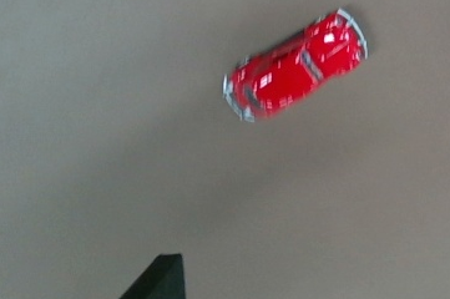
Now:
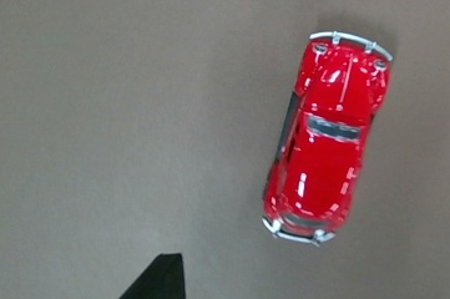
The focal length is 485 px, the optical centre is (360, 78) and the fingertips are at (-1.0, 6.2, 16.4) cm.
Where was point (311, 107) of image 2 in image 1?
[307, 46]
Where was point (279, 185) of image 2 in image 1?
[255, 70]
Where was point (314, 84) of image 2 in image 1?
[319, 36]
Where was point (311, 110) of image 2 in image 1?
[306, 47]
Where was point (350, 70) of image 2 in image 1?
[343, 43]
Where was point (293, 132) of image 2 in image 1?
[288, 50]
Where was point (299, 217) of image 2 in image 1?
[252, 94]
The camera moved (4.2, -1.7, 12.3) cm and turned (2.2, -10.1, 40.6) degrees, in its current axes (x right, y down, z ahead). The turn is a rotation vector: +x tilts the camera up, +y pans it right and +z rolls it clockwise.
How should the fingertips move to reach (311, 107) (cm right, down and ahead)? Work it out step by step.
Match in image 1: (307, 46)
Lens distortion: small
Without the rotation = (307, 46) rotated by (-2.2, 10.1, -40.6) degrees = (384, 76)
Parallax in x = 384 - 311 = 73 px
Pixels from centre = 384 - 360 = 24 px
Depth = (focal length × move right - pixels from centre × move ahead) / parallax = (485 × 4.2 - 24 × 12.3) / 73 = (2037 - 295.2) / 73 = 1741.8 / 73 = 23.9 cm
Right of the camera = (x - centre x) × depth / focal length = (311 - 360) × 23.9 / 485 = -2.4 cm
Down from the camera = (y - centre y) × depth / focal length = (107 - 78) × 23.9 / 485 = 1.4 cm
Offset = (right, down, depth) - fingertips = (-2.4, 1.4, 23.9) - (-1.0, 6.2, 16.4) = (-1.4, -4.8, 7.5) cm
Would closing now pinch that exact spot? no
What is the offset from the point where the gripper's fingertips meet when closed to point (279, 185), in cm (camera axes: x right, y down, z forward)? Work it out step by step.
Match in image 1: (255, 70)
Lens distortion: small
Without the rotation = (255, 70) rotated by (-2.2, 10.1, -40.6) degrees = (361, 127)
Parallax in x = 361 - 279 = 82 px
Pixels from centre = 361 - 360 = 1 px
Depth = (focal length × move right - pixels from centre × move ahead) / parallax = (485 × 4.2 - 1 × 12.3) / 82 = (2037 - 12.3) / 82 = 2024.7 / 82 = 24.7 cm
Right of the camera = (x - centre x) × depth / focal length = (279 - 360) × 24.7 / 485 = -4.1 cm
Down from the camera = (y - centre y) × depth / focal length = (185 - 78) × 24.7 / 485 = 5.4 cm
Offset = (right, down, depth) - fingertips = (-4.1, 5.4, 24.7) - (-1.0, 6.2, 16.4) = (-3.1, -0.8, 8.3) cm
Would closing now pinch that exact spot? no
